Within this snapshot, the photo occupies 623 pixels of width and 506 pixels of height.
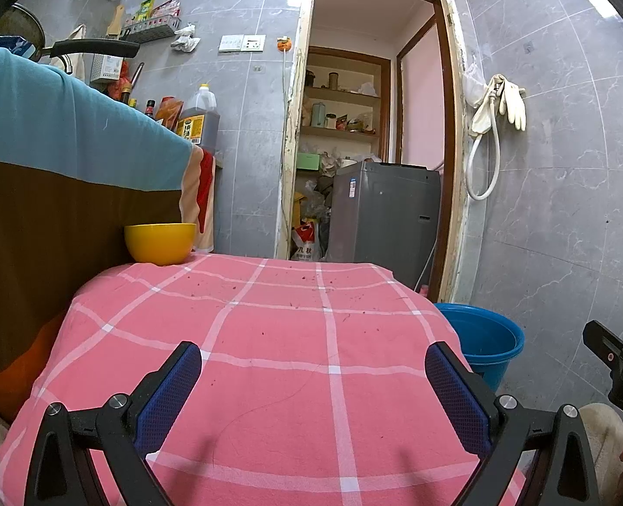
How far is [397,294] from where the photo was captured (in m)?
0.34

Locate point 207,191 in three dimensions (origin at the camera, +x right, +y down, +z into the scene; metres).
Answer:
(-0.289, -0.175, 0.694)

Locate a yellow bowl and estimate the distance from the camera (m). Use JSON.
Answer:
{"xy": [159, 242], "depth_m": 0.370}

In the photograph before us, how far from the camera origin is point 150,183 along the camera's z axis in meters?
0.41

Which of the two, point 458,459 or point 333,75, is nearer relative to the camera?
point 458,459

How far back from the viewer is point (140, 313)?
0.23 metres

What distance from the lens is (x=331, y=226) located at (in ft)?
5.74

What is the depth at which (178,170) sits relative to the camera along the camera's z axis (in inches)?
20.04

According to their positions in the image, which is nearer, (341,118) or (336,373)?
(336,373)

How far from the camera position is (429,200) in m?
1.35

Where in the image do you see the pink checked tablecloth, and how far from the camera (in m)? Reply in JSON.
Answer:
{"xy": [265, 366], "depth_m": 0.188}

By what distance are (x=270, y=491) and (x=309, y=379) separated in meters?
0.10

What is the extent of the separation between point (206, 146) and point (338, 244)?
1057 millimetres

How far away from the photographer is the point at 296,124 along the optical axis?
2.834 feet

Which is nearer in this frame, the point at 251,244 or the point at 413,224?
the point at 251,244

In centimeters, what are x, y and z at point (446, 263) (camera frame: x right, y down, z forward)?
(58.4, 4.1, 104.6)

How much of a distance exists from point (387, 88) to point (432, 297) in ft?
6.18

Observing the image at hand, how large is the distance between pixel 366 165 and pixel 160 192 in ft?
3.37

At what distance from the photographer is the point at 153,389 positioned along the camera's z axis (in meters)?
0.07
